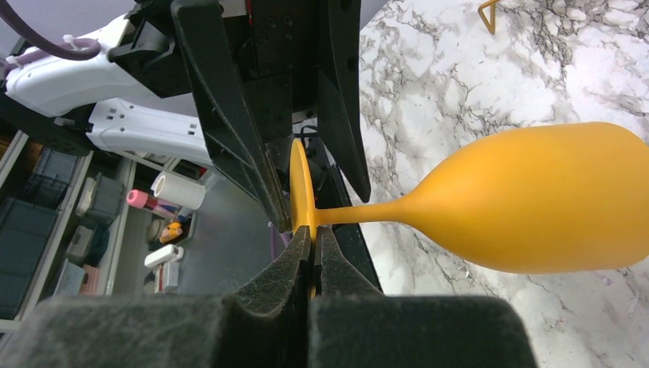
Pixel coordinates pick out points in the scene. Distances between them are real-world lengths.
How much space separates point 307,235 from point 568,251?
12.0 centimetres

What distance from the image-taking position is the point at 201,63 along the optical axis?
0.168 m

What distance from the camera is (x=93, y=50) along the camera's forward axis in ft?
1.039

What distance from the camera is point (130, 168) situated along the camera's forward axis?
2.473 metres

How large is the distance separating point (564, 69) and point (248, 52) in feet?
1.074

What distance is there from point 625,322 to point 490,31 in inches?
13.54

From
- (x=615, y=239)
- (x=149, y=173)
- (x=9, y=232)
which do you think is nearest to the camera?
(x=615, y=239)

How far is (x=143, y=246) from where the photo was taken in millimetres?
2305

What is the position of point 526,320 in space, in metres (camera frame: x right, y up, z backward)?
(0.173, -0.117, -0.289)

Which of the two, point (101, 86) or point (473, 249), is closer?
point (473, 249)

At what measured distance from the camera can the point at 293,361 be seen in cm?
6.0

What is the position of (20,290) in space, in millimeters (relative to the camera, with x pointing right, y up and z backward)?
(-1437, -502, -1637)

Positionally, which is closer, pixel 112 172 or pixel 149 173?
pixel 112 172

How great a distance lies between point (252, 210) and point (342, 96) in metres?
0.521

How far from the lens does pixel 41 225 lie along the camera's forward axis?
1875mm

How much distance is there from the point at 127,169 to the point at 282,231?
2649mm

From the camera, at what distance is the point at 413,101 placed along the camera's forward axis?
0.483 meters

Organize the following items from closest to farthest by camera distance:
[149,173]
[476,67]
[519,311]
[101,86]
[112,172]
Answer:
1. [519,311]
2. [101,86]
3. [476,67]
4. [112,172]
5. [149,173]

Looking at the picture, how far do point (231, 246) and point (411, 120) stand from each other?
17.02 inches

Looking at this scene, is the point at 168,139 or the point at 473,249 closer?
the point at 473,249

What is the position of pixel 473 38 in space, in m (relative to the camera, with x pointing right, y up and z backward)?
(0.195, 0.189, -0.446)

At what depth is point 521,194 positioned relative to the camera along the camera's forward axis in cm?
14.9

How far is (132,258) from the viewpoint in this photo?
2187 mm
